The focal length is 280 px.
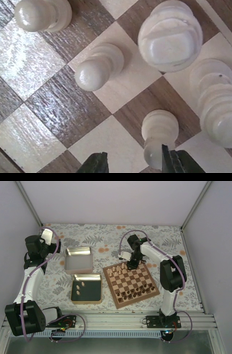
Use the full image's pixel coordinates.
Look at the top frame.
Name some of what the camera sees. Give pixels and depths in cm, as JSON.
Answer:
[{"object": "pale pawn", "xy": [158, 134], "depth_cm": 11.1}]

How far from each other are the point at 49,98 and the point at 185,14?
84mm

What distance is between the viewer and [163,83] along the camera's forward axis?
0.390 feet

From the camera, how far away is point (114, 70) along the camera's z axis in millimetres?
110

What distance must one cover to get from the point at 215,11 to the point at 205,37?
1.1cm

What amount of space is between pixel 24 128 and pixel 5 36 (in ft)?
0.149

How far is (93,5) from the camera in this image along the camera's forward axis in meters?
0.114

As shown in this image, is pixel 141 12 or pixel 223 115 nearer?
pixel 223 115

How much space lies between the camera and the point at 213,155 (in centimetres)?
12.5

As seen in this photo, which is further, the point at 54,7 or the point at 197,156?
the point at 197,156

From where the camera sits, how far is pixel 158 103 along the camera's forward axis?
4.80 inches

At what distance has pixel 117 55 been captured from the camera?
11.3cm

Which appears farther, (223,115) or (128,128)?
(128,128)

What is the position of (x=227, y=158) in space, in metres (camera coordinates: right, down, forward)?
(0.051, 0.032, 0.124)

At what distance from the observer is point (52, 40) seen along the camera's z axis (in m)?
0.122

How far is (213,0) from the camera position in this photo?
104 mm

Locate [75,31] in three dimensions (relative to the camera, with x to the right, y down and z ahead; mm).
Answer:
(-17, -24, 119)

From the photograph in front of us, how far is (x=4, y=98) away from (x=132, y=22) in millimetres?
72
